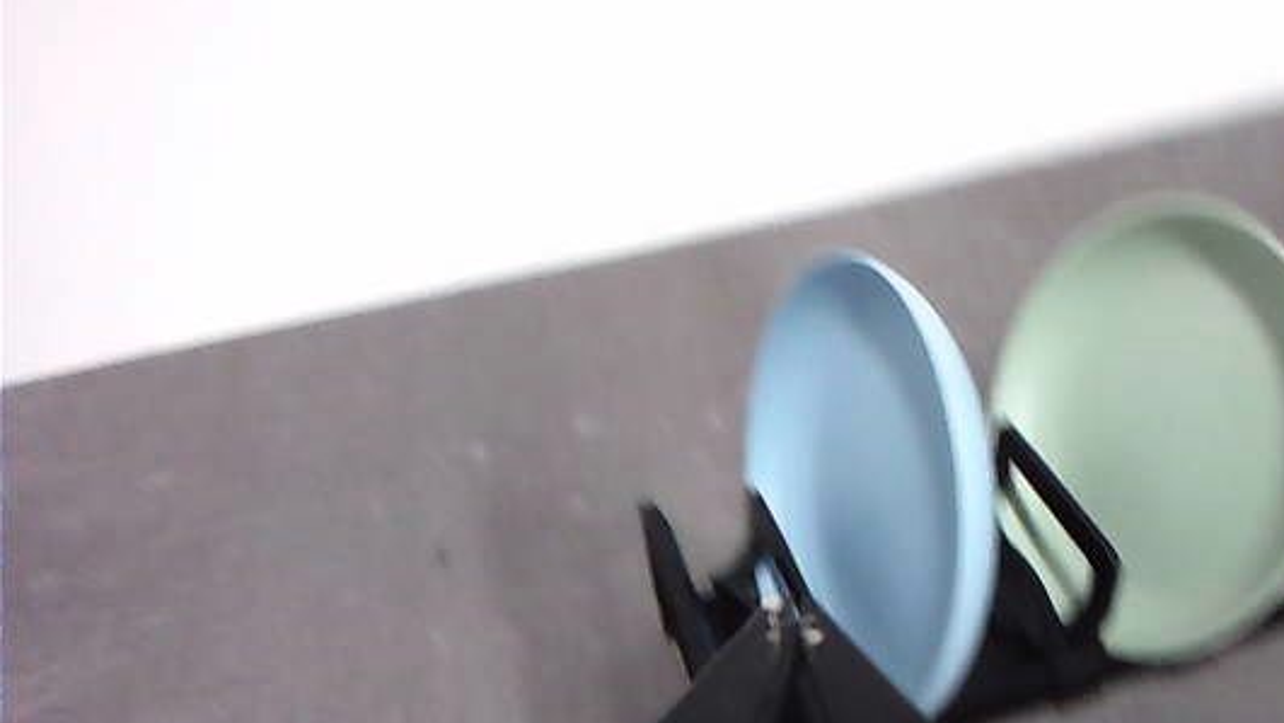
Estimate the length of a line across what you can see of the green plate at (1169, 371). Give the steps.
Physical size ≈ 19.9 cm
Edges: (1092, 223), (1276, 604)
Size in pixels = √((1276 − 1092)² + (604 − 223)²) = 423 px
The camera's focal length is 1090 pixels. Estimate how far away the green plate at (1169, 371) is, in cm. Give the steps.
Distance from the camera = focal length × physical size ÷ size in pixels = 1090 × 19.9 ÷ 423 = 51.3 cm
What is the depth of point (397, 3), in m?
0.683
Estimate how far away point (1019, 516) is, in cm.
55.2
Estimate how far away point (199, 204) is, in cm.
71.0
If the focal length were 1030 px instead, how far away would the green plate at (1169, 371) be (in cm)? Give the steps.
Distance from the camera = focal length × physical size ÷ size in pixels = 1030 × 19.9 ÷ 423 = 48.5 cm
